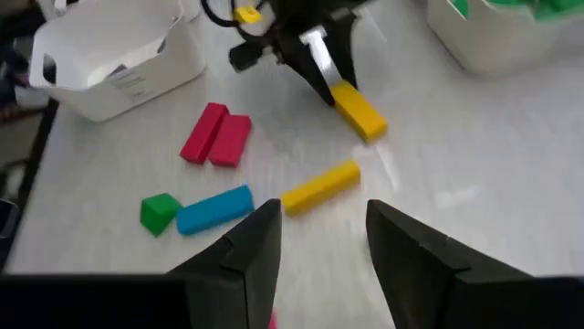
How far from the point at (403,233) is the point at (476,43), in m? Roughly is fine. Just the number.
0.31

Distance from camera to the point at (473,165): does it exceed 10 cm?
Yes.

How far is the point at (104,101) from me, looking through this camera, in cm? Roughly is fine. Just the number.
37

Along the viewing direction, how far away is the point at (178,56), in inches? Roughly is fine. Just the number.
14

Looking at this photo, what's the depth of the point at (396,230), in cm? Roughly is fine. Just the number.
8

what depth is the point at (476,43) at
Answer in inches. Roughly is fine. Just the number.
12

